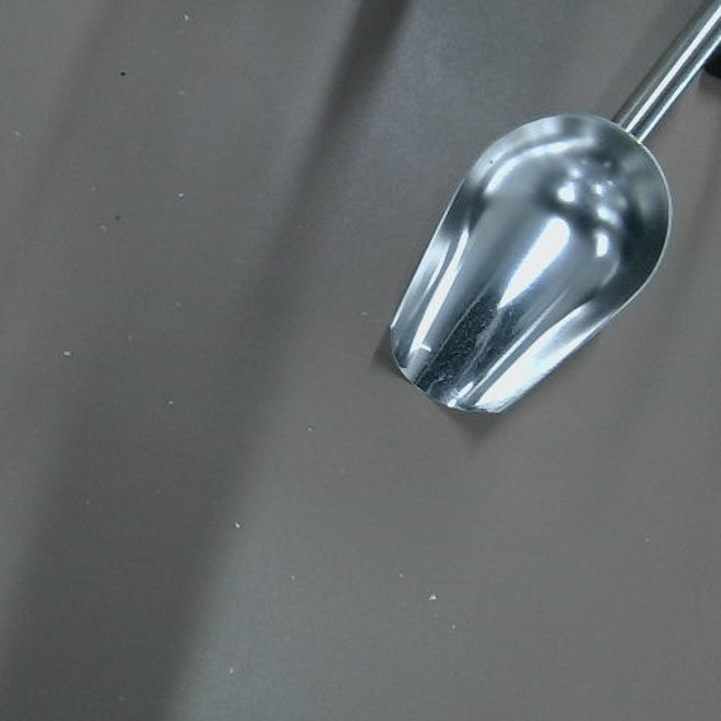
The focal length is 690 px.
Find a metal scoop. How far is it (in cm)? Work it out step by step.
Position in the image: (549, 239)
Opposite edges: (511, 132), (658, 258)
Size in pixels = √((658 − 511)² + (258 − 132)²) = 194 px
Actual size ≈ 8.8 cm
Distance from the camera = focal length × actual size ÷ size in pixels = 690 × 8.8 ÷ 194 = 31.3 cm
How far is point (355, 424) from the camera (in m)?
0.343
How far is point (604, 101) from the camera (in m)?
0.360
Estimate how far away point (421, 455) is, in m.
0.344
